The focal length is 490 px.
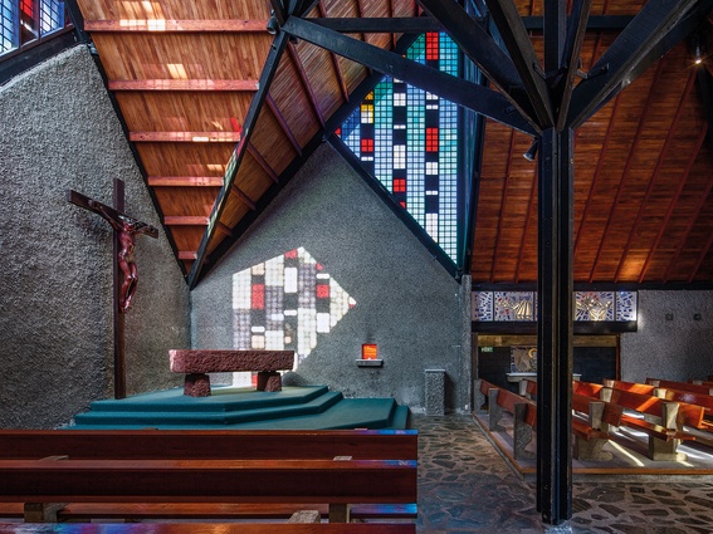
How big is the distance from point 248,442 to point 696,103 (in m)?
8.19

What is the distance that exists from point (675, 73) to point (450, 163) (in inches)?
161

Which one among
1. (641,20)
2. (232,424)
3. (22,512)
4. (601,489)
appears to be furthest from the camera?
(232,424)

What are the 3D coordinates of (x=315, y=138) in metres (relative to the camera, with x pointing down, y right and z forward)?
(-2.63, -0.85, 10.04)

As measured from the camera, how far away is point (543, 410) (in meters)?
3.80

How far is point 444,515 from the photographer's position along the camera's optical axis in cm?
428

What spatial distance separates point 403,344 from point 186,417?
462 centimetres

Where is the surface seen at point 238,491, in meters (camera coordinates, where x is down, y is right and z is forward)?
(1.09, -0.57, 2.36)

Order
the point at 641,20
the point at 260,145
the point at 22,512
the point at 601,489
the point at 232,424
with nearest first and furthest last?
the point at 22,512 → the point at 641,20 → the point at 601,489 → the point at 232,424 → the point at 260,145

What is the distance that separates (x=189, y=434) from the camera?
3.09 metres

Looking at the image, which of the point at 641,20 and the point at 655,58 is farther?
the point at 655,58

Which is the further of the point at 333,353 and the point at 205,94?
the point at 333,353

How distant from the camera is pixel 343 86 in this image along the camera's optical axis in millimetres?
9267

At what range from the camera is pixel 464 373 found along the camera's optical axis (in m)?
9.56

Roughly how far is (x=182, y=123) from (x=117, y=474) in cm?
629

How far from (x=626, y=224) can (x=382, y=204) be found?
15.2 feet

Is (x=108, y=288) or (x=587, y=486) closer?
(x=587, y=486)

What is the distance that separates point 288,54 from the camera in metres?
7.12

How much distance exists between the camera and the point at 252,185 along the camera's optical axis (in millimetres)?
9208

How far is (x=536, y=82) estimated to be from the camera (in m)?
3.56

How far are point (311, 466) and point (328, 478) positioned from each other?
99mm

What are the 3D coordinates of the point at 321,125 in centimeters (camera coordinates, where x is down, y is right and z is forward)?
(-286, -71, 986)

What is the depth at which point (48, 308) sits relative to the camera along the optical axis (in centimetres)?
599
